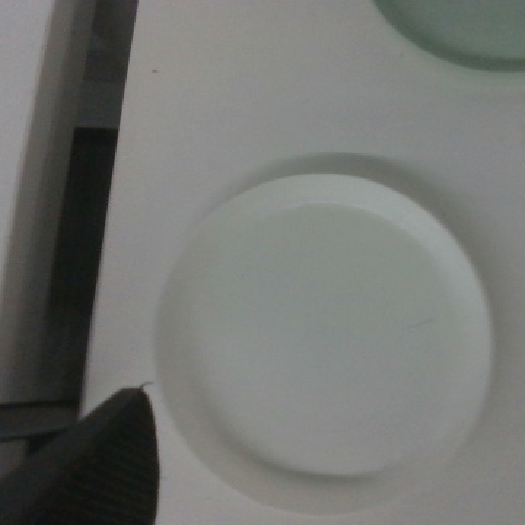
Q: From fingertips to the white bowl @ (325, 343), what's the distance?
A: About 25.4cm.
